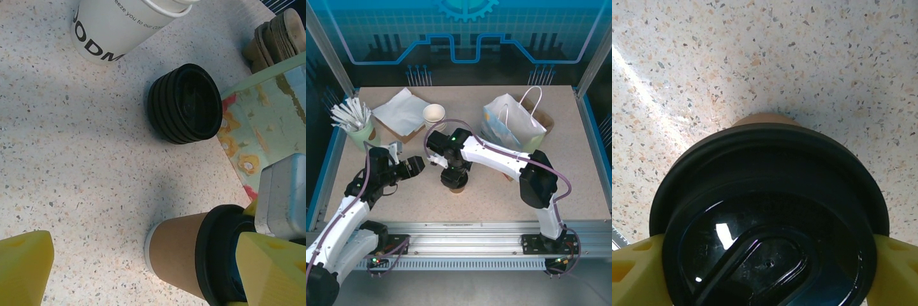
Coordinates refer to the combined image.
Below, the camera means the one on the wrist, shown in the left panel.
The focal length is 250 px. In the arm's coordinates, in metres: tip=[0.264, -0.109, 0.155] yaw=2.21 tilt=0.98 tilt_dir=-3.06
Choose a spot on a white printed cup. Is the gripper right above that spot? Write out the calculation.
White printed cup: pixel (118, 25)
Going straight down, the gripper lands at: (35, 236)
Offset right in the picture ≈ 0.026 m
Offset up in the picture ≈ 0.176 m
Picture right, in the arm's axes = (cos(yaw), sin(yaw)) = (cos(2.21), sin(2.21)) = (-0.597, 0.803)
Picture up, in the arm's axes = (-sin(yaw), cos(yaw)) = (-0.803, -0.597)
Move = offset right × picture right + offset up × picture up = 0.026 × (-0.597, 0.803) + 0.176 × (-0.803, -0.597) = (-0.157, -0.084) m
Goal = tip + move = (0.264, -0.109) + (-0.157, -0.084) = (0.107, -0.193) m
Distance to move = √((-0.157)² + (-0.084)²) = 0.178 m
Lined up (within 0.02 m)? 0.178 ≥ 0.02, so no
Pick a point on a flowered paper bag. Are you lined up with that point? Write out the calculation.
Flowered paper bag: pixel (268, 127)
Going straight down, the gripper lands at: (35, 236)
Offset right in the picture ≈ 0.259 m
Offset up in the picture ≈ 0.139 m
Picture right, in the arm's axes = (cos(yaw), sin(yaw)) = (cos(2.21), sin(2.21)) = (-0.597, 0.803)
Picture up, in the arm's axes = (-sin(yaw), cos(yaw)) = (-0.803, -0.597)
Move = offset right × picture right + offset up × picture up = 0.259 × (-0.597, 0.803) + 0.139 × (-0.803, -0.597) = (-0.266, 0.125) m
Goal = tip + move = (0.264, -0.109) + (-0.266, 0.125) = (-0.002, 0.016) m
Distance to move = √((-0.266)² + 0.125²) = 0.294 m
Lined up (within 0.02 m)? 0.294 ≥ 0.02, so no
